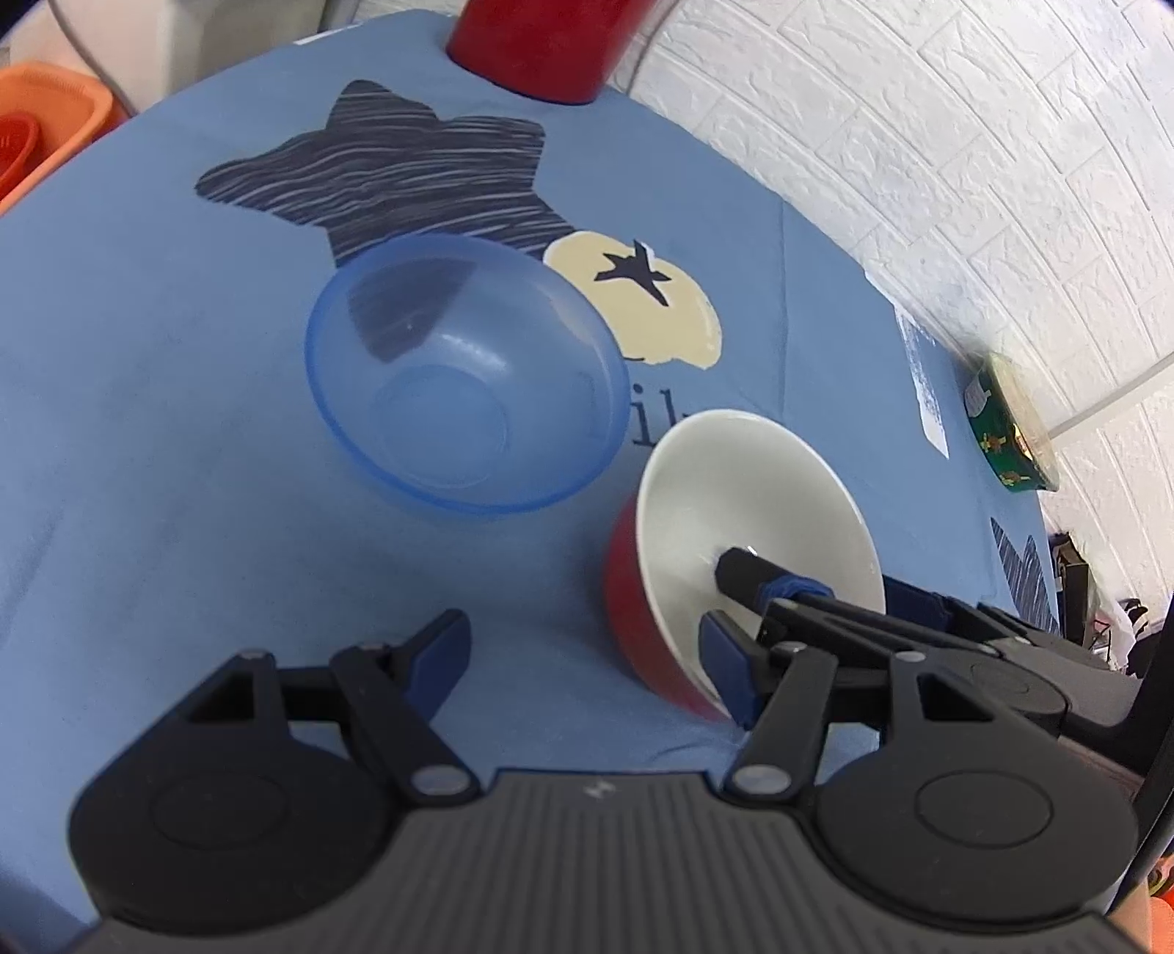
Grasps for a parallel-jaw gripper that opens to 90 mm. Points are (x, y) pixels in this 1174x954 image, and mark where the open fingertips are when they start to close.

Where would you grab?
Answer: [[293, 304], [451, 354]]

